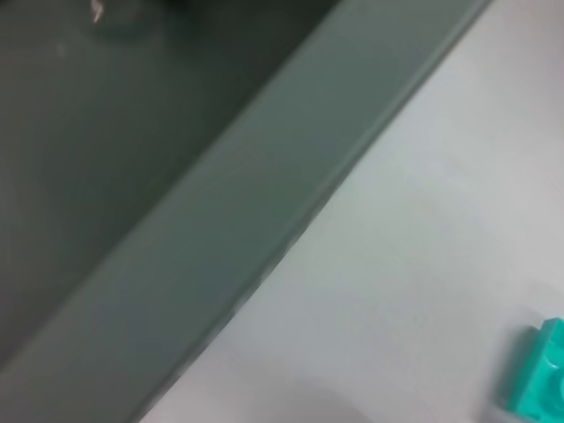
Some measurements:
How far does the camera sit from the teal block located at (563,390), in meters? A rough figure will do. approx. 0.20 meters
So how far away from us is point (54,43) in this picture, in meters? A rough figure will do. approx. 0.22 meters
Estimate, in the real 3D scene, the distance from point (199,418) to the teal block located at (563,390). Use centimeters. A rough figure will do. approx. 11 centimeters
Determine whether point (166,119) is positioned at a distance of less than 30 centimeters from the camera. yes
